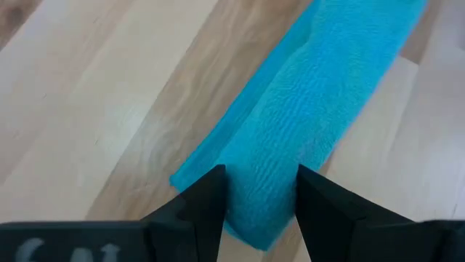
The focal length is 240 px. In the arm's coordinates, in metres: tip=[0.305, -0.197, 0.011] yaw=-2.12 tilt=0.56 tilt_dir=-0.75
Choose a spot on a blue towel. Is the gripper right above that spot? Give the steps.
Blue towel: pixel (296, 106)
Going straight down, the gripper lands at: (256, 175)
Gap right in the picture ≈ 0.018 m
Gap up in the picture ≈ 0.031 m
Picture right, in the arm's axes = (cos(yaw), sin(yaw)) = (cos(-2.12), sin(-2.12)) = (-0.522, -0.853)
Picture up, in the arm's axes = (-sin(yaw), cos(yaw)) = (0.853, -0.522)
Move = gap right × picture right + gap up × picture up = 0.018 × (-0.522, -0.853) + 0.031 × (0.853, -0.522) = (0.017, -0.032) m
Goal = tip + move = (0.305, -0.197) + (0.017, -0.032) = (0.322, -0.229) m
Distance to move = √(0.017² + (-0.032)²) = 0.036 m
Lined up (within 0.02 m)? 0.036 ≥ 0.02, so no
